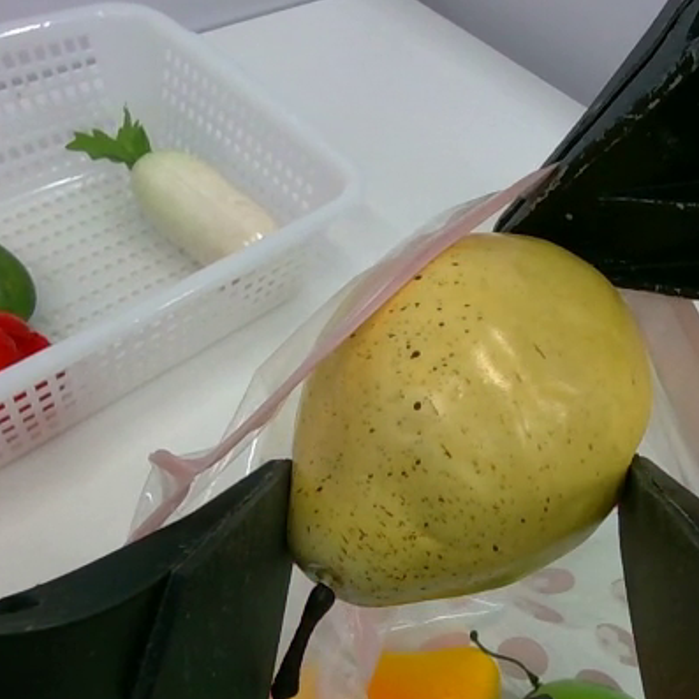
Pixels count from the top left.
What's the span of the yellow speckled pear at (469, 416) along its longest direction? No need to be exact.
81 millimetres, roughly.

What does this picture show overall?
A gripper with dark fingers holds a speckled fruit over an open plastic bag, next to a perforated basket with more produce in it on a white surface.

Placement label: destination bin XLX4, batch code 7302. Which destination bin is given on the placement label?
The destination bin is XLX4.

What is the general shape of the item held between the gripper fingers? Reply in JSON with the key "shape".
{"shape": "rounded"}

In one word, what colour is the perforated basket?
White

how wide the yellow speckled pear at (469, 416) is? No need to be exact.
Around 57 millimetres, I'd say.

